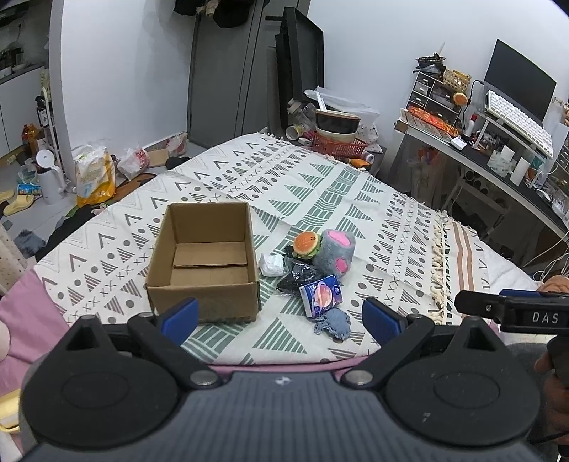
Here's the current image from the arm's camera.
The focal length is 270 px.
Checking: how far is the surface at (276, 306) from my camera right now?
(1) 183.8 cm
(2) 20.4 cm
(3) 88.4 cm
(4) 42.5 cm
4
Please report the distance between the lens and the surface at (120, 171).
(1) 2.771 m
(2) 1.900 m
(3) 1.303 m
3
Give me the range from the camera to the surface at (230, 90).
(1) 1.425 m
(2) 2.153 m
1
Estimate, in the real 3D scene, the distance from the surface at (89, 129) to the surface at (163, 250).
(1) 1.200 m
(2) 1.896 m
1
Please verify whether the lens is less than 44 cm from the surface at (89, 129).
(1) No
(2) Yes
1
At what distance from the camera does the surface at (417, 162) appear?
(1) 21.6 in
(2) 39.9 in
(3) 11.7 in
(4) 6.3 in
2
